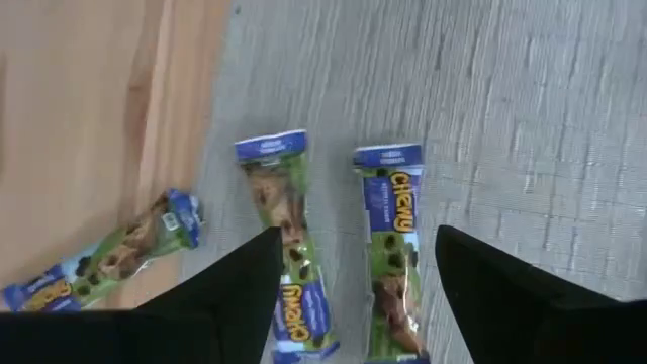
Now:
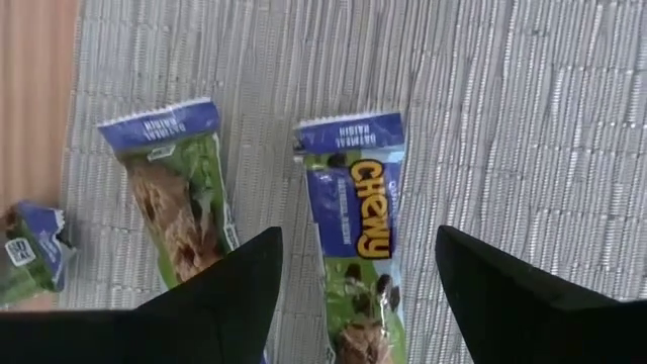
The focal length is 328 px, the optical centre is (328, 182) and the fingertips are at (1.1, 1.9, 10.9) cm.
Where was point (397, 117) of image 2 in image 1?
[418, 147]
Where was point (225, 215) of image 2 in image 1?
[306, 204]
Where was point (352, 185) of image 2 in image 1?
[391, 187]
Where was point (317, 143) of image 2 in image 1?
[369, 160]
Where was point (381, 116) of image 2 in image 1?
[408, 146]
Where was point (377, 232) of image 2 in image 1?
[406, 216]
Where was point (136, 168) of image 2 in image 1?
[254, 170]
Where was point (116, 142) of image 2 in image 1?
[242, 154]
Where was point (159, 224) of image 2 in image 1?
[269, 206]
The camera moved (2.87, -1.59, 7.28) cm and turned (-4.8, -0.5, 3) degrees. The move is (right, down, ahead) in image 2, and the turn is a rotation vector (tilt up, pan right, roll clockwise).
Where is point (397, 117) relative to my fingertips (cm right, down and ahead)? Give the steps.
In image 1: (418, 147)
Lens distortion: small
Corrected for the turn = (418, 147) rotated by (4.8, 0.5, -3) degrees = (420, 114)
Parallax in x = 420 - 397 = 23 px
Pixels from centre = 420 - 328 = 92 px
Depth = (focal length * move right - pixels from centre * move ahead) / parallax = (328 * 2.87 - 92 * 7.28) / 23 = (941.36 - 669.76) / 23 = 271.6 / 23 = 11.8 cm
Right of the camera = (x - centre x) * depth / focal length = (397 - 328) * 11.8 / 328 = 2.5 cm
Down from the camera = (y - centre y) * depth / focal length = (117 - 182) * 11.8 / 328 = -2.3 cm
From the fingertips = (right, down, depth) - fingertips = (2.5, -2.3, 11.8) - (1.1, 1.9, 10.9) = (1.4, -4.2, 0.9) cm
Would closing now pinch that exact spot? no
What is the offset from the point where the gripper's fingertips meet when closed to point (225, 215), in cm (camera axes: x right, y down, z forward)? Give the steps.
In image 1: (306, 204)
Lens distortion: small
Corrected for the turn = (306, 204) rotated by (4.8, 0.5, -3) degrees = (309, 178)
Parallax in x = 309 - 225 = 84 px
Pixels from centre = 309 - 328 = -19 px
Depth = (focal length * move right - pixels from centre * move ahead) / parallax = (328 * 2.87 - (-19) * 7.28) / 84 = (941.36 - (-138.32)) / 84 = 1079.68 / 84 = 12.9 cm
Right of the camera = (x - centre x) * depth / focal length = (225 - 328) * 12.9 / 328 = -4.1 cm
Down from the camera = (y - centre y) * depth / focal length = (215 - 182) * 12.9 / 328 = 1.3 cm
From the fingertips = (right, down, depth) - fingertips = (-4.1, 1.3, 12.9) - (1.1, 1.9, 10.9) = (-5.2, -0.6, 2.0) cm
Would closing now pinch that exact spot? no
